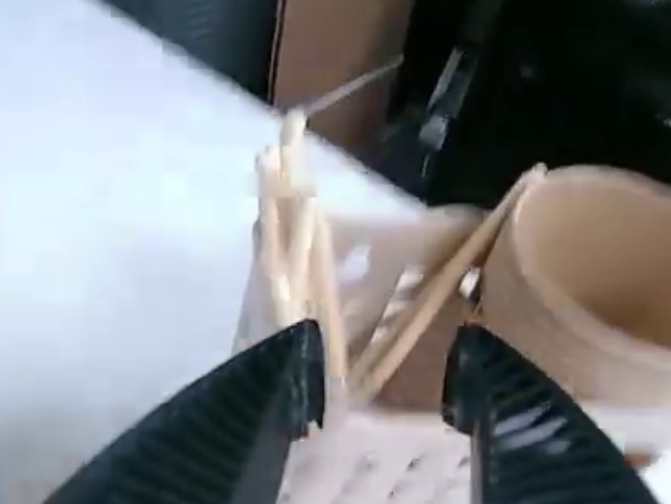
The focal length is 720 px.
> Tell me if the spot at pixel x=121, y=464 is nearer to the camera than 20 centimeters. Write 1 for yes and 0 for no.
1
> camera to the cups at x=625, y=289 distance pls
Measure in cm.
24.1
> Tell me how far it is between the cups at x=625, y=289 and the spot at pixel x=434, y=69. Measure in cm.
164.2
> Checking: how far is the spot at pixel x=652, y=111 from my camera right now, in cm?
56.2
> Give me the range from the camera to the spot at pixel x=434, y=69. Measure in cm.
180.6
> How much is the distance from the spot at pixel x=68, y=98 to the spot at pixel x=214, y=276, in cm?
16.0
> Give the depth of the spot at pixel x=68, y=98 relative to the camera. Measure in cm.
45.2
